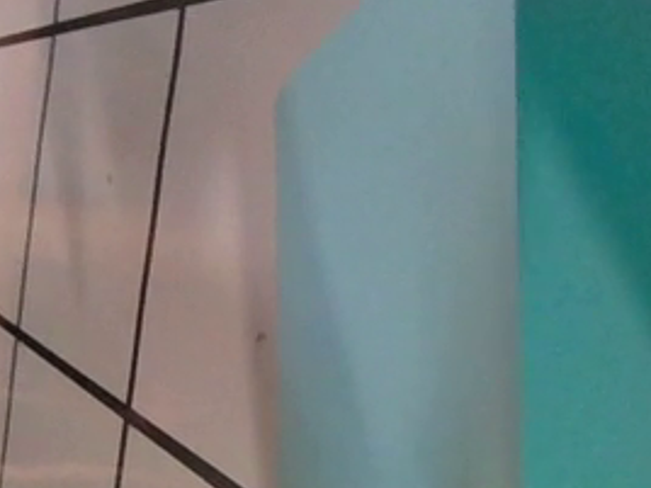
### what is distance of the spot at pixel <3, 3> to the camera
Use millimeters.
370 mm

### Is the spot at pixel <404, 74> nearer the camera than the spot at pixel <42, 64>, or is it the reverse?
the spot at pixel <404, 74>

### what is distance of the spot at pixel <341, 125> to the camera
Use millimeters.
167 mm

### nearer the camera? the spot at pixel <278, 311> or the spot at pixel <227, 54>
the spot at pixel <278, 311>

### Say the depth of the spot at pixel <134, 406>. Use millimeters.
228 mm

